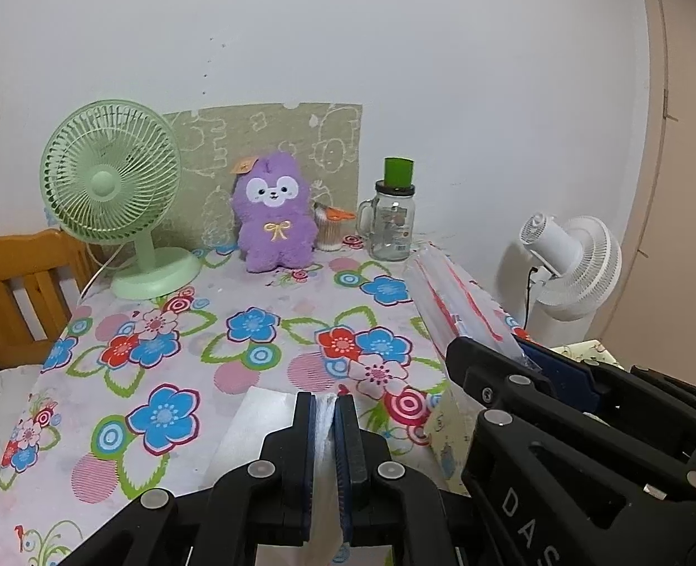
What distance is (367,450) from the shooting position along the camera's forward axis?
8.6cm

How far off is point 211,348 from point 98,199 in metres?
0.255

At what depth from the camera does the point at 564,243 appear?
2.287 feet

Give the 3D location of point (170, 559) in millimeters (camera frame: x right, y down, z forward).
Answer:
(-36, 57, 47)

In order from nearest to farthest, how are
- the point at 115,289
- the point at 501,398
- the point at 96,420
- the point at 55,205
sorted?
the point at 501,398, the point at 96,420, the point at 55,205, the point at 115,289

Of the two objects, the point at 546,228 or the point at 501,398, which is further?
the point at 546,228

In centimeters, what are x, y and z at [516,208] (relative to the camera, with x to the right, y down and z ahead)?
(45.5, -20.7, 83.4)

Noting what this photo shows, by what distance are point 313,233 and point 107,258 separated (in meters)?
0.452

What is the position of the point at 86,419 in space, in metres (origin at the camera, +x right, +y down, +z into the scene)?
(-0.286, 0.144, 0.272)

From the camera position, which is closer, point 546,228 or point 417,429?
point 417,429

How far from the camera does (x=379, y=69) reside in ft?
1.925

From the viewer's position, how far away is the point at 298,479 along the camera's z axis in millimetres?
71

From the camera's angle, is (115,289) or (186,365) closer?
(186,365)

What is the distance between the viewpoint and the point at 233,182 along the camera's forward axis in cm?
62.2

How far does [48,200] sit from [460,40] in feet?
2.697

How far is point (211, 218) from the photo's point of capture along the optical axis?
0.643m

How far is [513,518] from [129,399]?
0.389m

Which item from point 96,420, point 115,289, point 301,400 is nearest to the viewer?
point 301,400

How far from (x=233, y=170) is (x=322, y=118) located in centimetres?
19.6

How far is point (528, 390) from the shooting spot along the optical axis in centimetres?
8.4

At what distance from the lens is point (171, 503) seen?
2.25 inches

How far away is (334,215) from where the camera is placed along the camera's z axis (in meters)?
0.607

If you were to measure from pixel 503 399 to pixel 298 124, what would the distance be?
0.633 metres
